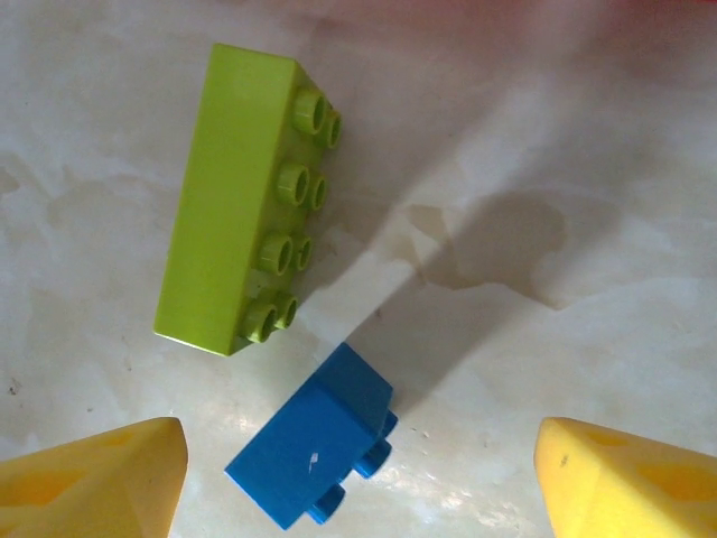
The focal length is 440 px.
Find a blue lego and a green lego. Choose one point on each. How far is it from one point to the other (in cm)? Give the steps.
Blue lego: pixel (314, 450), depth ≈ 9.3 cm
Green lego: pixel (224, 203), depth ≈ 9.2 cm
Offset in the image plane ≈ 5.5 cm
Depth offset = 9.3 - 9.2 = 0.1 cm
Straight-line distance = √(offset in the image plane² + depth offset²) = √(5.5² + 0.1²) = 5.5 cm
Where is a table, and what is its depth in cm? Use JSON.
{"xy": [584, 158], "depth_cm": 10.8}
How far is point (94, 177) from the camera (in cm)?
13.2
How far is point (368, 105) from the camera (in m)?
0.117
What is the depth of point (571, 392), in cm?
11.3
